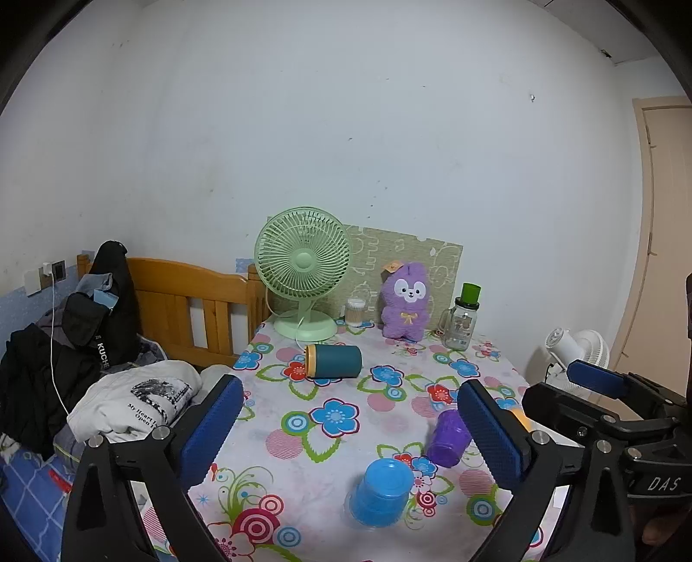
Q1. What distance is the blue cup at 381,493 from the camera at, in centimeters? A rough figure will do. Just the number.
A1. 21

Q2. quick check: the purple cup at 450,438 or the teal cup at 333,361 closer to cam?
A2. purple cup

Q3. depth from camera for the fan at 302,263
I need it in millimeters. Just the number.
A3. 554

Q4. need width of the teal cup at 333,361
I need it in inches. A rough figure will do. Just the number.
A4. 3

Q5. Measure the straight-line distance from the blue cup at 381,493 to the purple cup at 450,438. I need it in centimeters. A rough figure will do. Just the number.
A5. 16

